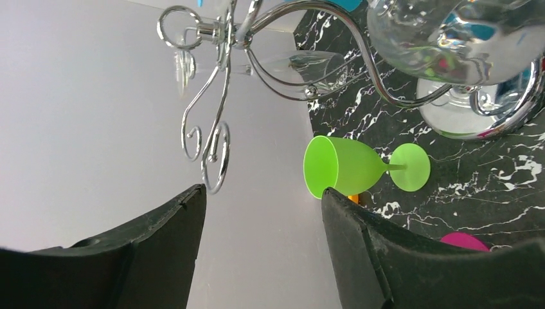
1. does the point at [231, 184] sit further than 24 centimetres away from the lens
yes
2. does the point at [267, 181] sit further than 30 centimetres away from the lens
yes
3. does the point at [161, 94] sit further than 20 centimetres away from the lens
yes
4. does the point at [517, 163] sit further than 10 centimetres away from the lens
yes
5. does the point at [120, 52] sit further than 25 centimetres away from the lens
yes
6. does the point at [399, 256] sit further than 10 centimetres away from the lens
no
